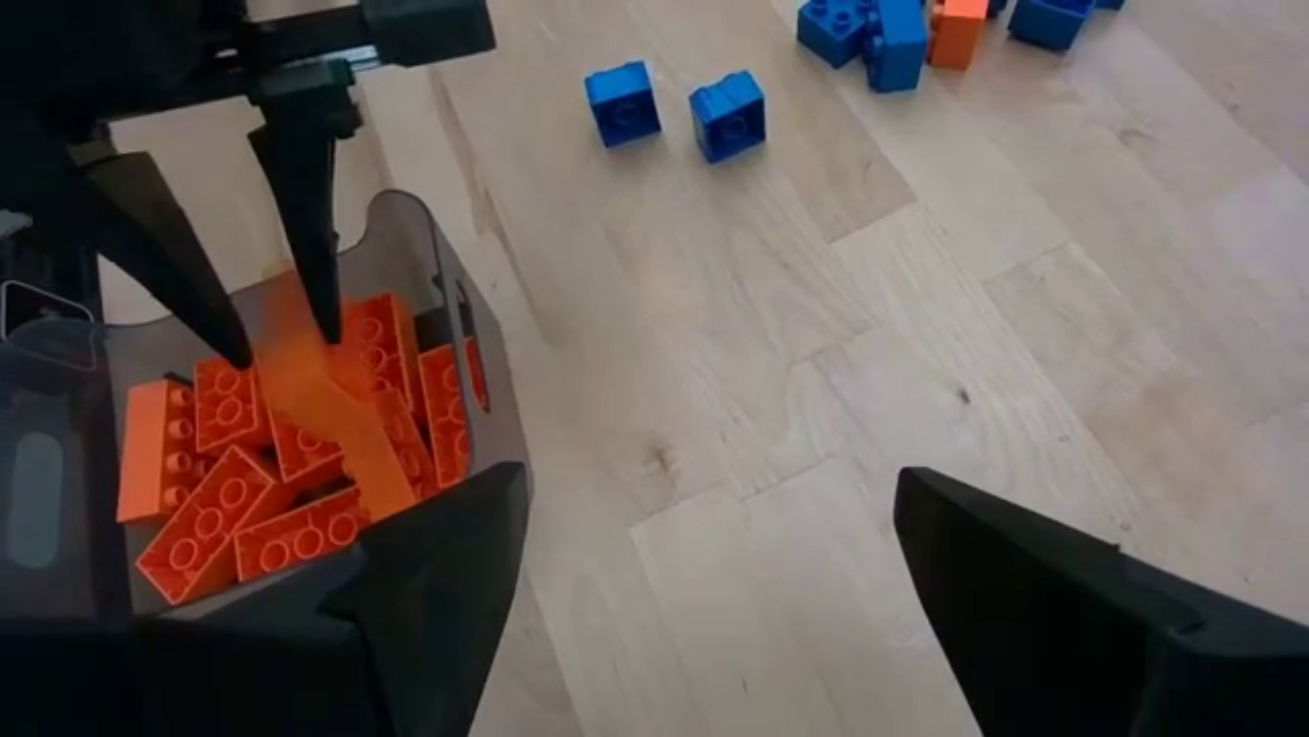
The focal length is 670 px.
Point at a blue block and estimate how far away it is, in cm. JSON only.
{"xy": [620, 95], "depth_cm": 32.4}
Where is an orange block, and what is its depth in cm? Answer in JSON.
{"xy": [952, 37], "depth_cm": 31.9}
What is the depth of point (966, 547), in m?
0.088
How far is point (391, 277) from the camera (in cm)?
30.6
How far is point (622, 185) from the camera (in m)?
0.344
